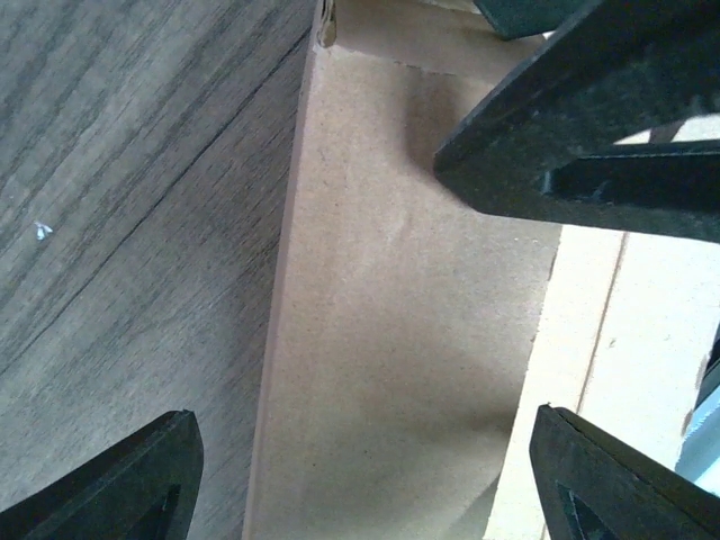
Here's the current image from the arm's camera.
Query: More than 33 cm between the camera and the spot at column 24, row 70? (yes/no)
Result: no
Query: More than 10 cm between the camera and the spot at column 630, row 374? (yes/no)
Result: yes
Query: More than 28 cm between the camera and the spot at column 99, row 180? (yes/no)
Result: no
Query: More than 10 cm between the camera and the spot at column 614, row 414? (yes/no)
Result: yes
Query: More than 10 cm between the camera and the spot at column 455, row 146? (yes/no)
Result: no
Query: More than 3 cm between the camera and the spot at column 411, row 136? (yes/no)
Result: yes
